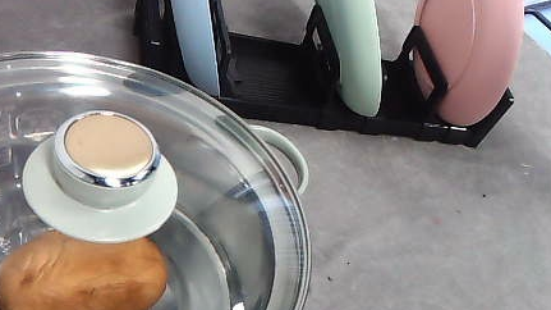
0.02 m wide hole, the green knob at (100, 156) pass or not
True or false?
False.
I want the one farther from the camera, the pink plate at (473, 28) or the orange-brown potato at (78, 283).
pink plate
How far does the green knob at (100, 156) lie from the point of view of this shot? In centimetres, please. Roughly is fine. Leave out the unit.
26
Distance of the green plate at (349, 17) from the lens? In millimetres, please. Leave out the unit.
510
